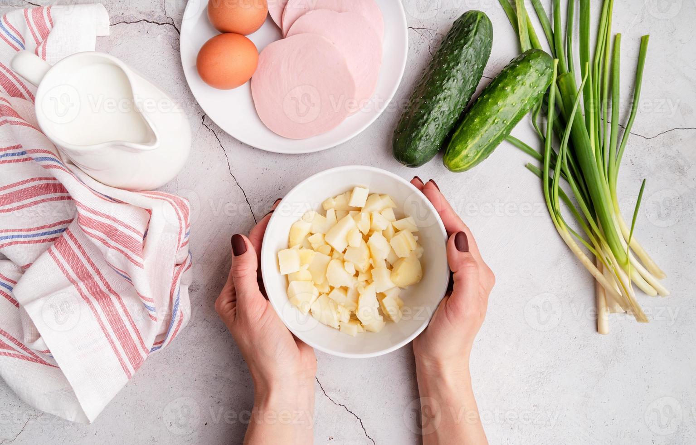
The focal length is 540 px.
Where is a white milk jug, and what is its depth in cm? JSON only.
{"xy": [108, 119], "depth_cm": 42.4}
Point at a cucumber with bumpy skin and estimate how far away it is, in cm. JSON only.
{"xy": [443, 90], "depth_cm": 49.0}
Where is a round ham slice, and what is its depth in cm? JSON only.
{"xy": [301, 86], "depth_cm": 49.9}
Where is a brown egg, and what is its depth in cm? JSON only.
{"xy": [227, 61], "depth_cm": 47.3}
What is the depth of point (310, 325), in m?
0.475
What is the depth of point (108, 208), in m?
0.456
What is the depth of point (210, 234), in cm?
53.7
